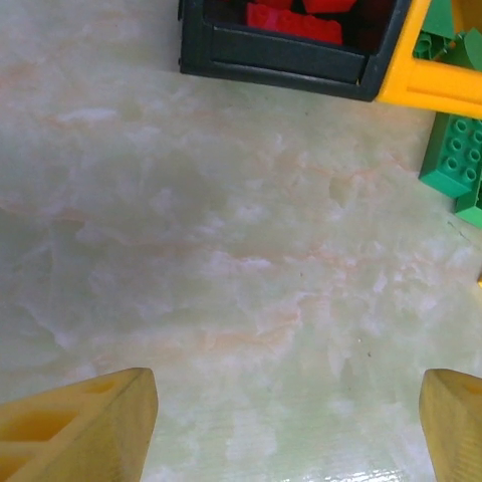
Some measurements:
(1) Is the tool center point of the end effector to the left of the green lego at pixel <474, 52>? Write 1 for yes and 0 for no.
Solution: 1
(2) Should the gripper move down or up in the image if it needs to close in on the green lego at pixel <474, 52>?
Solution: up
(3) Is 10 centimetres of forward travel too little to carry the fingertips to the point where they line up with the green lego at pixel <474, 52>? Write 1 for yes and 0 for no.
Solution: 1
